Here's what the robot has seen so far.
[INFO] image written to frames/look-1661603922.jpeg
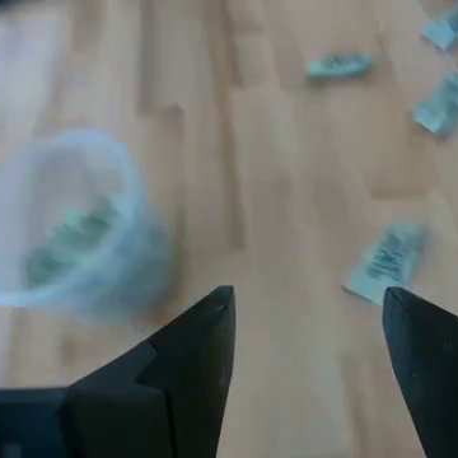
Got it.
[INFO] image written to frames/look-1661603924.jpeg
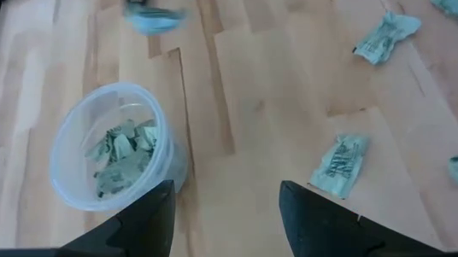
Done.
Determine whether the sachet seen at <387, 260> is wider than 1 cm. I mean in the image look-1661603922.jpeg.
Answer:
Yes
